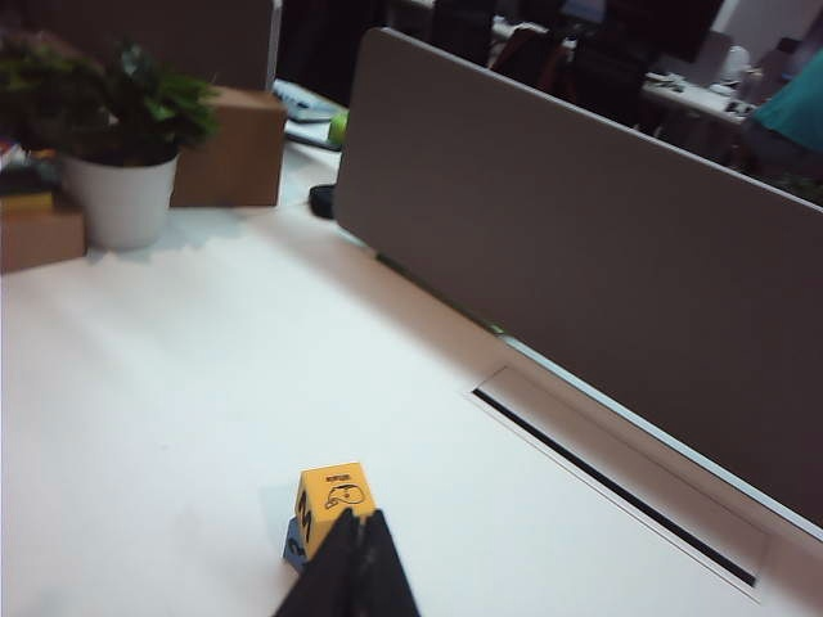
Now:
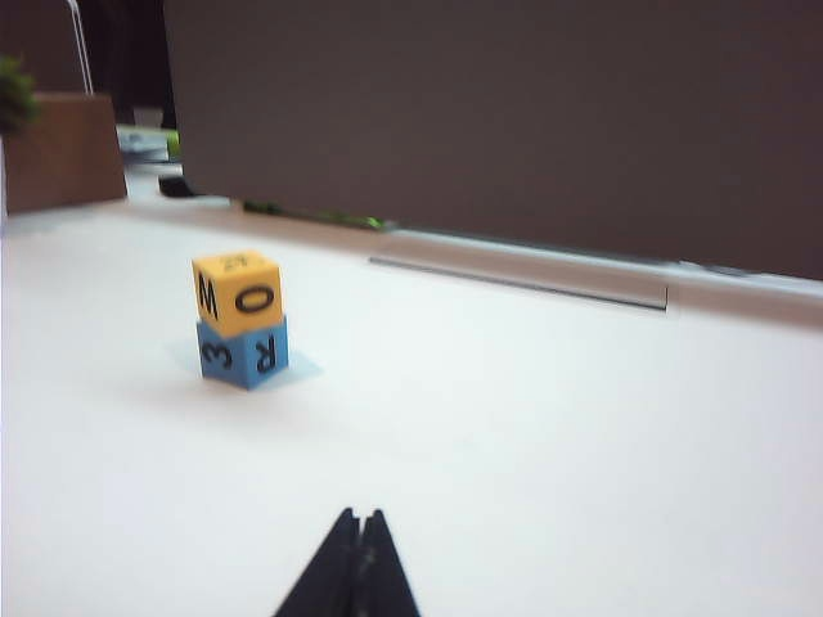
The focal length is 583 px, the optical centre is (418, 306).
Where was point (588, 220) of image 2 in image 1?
[713, 435]
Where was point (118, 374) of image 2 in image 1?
[214, 522]
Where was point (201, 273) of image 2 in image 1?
[305, 492]
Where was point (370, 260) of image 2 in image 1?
[477, 392]
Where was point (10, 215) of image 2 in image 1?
[170, 209]
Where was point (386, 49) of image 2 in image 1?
[564, 187]
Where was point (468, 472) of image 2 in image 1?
out of view
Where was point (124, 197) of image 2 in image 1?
[273, 204]
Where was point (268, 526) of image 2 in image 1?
out of view
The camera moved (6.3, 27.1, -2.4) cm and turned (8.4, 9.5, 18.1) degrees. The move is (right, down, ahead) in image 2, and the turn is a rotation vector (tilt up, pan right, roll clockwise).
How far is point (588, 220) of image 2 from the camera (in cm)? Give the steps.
Match in image 1: (713, 435)
Lens distortion: small
With the camera's turn undone = (713, 435) rotated by (-8.4, -9.5, -18.1) degrees = (645, 433)
Disparity in y = 433 - 220 = 213 px
Pixels from centre = 433 - 306 = 127 px
Depth = (focal length · move down - pixels from centre · move ahead) / disparity = (583 · 27.1 - 127 · (-2.4)) / 213 = (15799.3 - (-304.8)) / 213 = 16104.1 / 213 = 75.6 cm
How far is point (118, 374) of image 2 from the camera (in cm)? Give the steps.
Match in image 1: (214, 522)
Lens distortion: small
With the camera's turn undone = (214, 522) rotated by (-8.4, -9.5, -18.1) degrees = (184, 723)
Disparity in y = 723 - 374 = 349 px
Pixels from centre = 723 - 306 = 417 px
Depth = (focal length · move down - pixels from centre · move ahead) / disparity = (583 · 27.1 - 417 · (-2.4)) / 349 = (15799.3 - (-1000.8)) / 349 = 16800.1 / 349 = 48.1 cm
